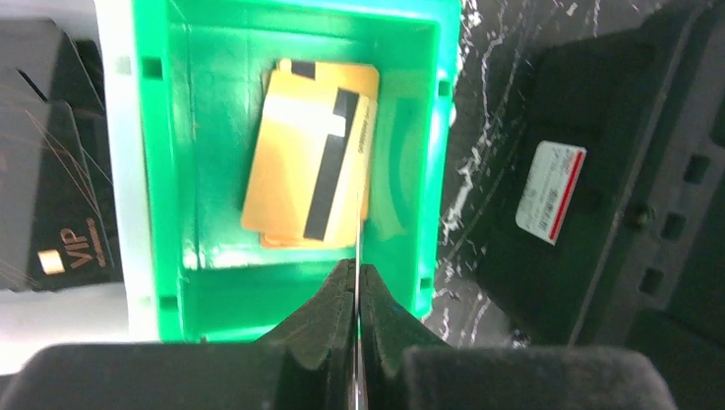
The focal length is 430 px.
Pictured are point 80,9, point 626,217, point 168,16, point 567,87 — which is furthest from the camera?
point 567,87

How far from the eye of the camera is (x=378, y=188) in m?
0.239

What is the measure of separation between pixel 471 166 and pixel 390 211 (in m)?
0.087

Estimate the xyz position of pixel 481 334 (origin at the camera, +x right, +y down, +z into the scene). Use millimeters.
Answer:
(91, 99, 320)

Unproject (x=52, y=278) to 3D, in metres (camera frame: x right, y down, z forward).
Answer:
(-0.157, 0.037, 0.212)

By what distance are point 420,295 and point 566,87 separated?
0.147 m

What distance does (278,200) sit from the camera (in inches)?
9.26

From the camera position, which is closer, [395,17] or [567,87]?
[395,17]

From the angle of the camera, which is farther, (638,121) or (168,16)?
(638,121)

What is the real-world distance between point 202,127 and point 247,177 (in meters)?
0.035

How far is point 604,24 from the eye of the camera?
0.283 meters

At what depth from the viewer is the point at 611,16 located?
11.13 inches

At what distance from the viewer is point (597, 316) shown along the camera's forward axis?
184 mm

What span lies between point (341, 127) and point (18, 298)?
0.191 m

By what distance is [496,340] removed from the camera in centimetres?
32.5

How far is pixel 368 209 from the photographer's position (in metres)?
0.253

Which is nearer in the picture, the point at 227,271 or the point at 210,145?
the point at 210,145

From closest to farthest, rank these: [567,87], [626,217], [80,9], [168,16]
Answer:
[168,16] < [626,217] < [80,9] < [567,87]

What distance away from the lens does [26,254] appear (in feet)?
0.675

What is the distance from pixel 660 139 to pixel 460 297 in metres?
0.171

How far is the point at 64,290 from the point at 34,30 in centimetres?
12.7

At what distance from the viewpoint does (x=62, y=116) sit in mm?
198

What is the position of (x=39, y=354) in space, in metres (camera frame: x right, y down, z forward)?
(-0.025, 0.012, 0.033)
